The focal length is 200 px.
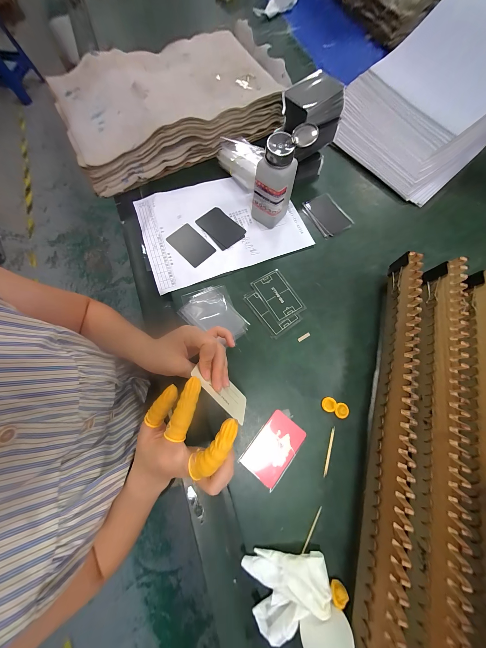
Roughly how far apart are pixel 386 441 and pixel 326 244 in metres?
0.322

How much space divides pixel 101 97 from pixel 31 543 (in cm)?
63.8

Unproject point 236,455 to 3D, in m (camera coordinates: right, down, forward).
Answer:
(-0.008, 0.182, 0.284)

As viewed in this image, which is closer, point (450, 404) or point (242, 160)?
point (450, 404)

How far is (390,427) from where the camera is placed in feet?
0.813

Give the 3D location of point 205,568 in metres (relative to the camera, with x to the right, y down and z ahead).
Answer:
(-0.047, 0.312, 0.261)

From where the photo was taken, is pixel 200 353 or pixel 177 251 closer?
pixel 200 353

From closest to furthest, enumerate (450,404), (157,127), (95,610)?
1. (450,404)
2. (157,127)
3. (95,610)

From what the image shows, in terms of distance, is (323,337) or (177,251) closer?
(323,337)

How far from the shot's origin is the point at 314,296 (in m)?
0.355

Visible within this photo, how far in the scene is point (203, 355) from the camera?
233 millimetres

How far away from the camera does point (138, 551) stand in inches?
33.11

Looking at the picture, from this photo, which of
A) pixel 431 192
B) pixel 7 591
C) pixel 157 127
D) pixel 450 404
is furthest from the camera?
pixel 431 192

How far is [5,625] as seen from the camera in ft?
0.468

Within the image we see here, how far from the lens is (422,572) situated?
220mm

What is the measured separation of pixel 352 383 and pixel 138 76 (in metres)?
0.681

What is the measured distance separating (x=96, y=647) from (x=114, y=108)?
166.0 centimetres

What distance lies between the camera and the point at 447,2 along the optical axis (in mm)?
416

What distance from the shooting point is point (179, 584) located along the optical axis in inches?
32.22

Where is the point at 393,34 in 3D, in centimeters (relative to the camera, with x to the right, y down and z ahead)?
(40.6, -77.9, 55.1)

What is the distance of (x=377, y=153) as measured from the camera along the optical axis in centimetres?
41.5

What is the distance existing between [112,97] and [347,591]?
0.824m

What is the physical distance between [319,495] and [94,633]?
48.48 inches
